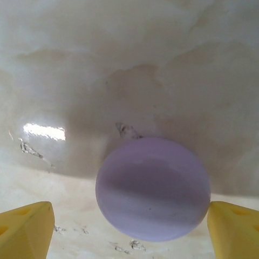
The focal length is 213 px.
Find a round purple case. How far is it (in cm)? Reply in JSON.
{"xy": [152, 189], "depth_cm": 8.4}
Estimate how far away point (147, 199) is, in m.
0.09
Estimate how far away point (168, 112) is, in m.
0.09
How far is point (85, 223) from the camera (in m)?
0.12
